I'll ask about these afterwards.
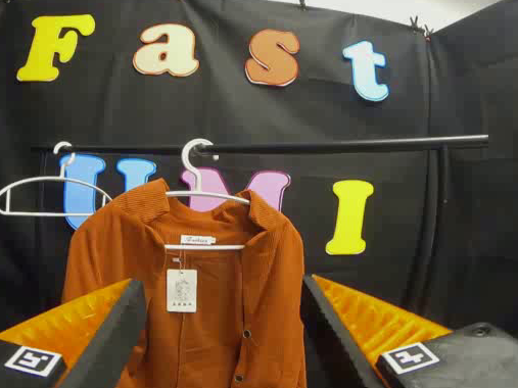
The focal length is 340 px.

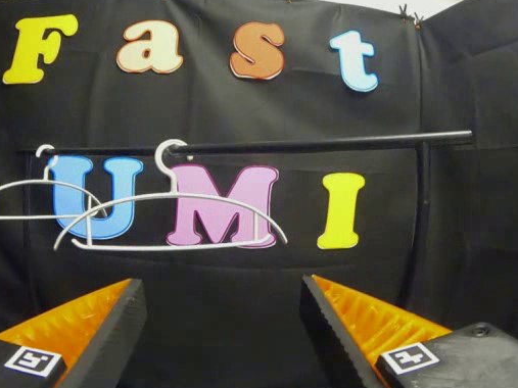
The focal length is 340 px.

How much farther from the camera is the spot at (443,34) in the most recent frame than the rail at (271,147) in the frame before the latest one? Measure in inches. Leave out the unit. 24.8
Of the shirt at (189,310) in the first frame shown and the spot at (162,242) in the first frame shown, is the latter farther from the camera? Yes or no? no
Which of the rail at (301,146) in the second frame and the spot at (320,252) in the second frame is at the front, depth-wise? rail at (301,146) in the second frame
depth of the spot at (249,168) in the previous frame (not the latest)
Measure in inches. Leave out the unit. 40.3
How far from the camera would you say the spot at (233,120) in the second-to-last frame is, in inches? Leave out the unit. 40.1
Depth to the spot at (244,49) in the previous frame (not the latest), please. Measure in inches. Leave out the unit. 40.8
